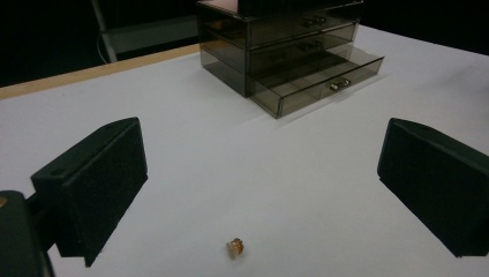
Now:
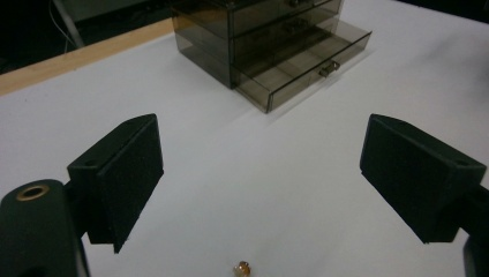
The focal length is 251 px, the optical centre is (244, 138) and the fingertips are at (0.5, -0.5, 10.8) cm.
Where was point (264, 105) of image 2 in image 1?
[275, 111]
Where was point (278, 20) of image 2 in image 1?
[293, 38]
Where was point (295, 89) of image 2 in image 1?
[307, 101]
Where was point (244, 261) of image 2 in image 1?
[238, 238]
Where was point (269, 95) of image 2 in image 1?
[279, 99]
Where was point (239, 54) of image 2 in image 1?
[256, 68]
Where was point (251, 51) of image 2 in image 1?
[268, 66]
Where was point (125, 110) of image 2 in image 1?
[138, 110]
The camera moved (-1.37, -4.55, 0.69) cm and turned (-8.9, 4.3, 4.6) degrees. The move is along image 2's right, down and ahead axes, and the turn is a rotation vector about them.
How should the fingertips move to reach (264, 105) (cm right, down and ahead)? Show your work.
In image 1: (275, 111)
Lens distortion: small
Without the rotation = (275, 111) rotated by (8.9, -4.3, -4.6) degrees = (253, 69)
Disparity in y = 69 − 105 = -36 px
Pixels from centre = 69 − 138 = -69 px
Depth = (focal length × move down − pixels from centre × move ahead) / disparity = (251 × (-4.55) − (-69) × 0.69) / (-36) = (-1142.05 − (-47.61)) / (-36) = -1094.44 / (-36) = 30.4 cm
Right of the camera = (x − centre x) × depth / focal length = (264 − 244) × 30.4 / 251 = 2.4 cm
Down from the camera = (y − centre y) × depth / focal length = (105 − 138) × 30.4 / 251 = -4.0 cm
Offset = (right, down, depth) − fingertips = (2.4, -4.0, 30.4) − (0.5, -0.5, 10.8) = (1.9, -3.5, 19.6) cm
Is that point where the fingertips would close? no
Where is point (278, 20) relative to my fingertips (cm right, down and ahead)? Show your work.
In image 1: (293, 38)
Lens distortion: small
Without the rotation = (293, 38) rotated by (8.9, -4.3, -4.6) degrees = (266, -12)
Disparity in y = -12 − 20 = -32 px
Pixels from centre = -12 − 138 = -150 px
Depth = (focal length × move down − pixels from centre × move ahead) / disparity = (251 × (-4.55) − (-150) × 0.69) / (-32) = (-1142.05 − (-103.5)) / (-32) = -1038.55 / (-32) = 32.5 cm
Right of the camera = (x − centre x) × depth / focal length = (278 − 244) × 32.5 / 251 = 4.4 cm
Down from the camera = (y − centre y) × depth / focal length = (20 − 138) × 32.5 / 251 = -15.3 cm
Offset = (right, down, depth) − fingertips = (4.4, -15.3, 32.5) − (0.5, -0.5, 10.8) = (3.9, -14.8, 21.7) cm
Is that point where the fingertips would close? no
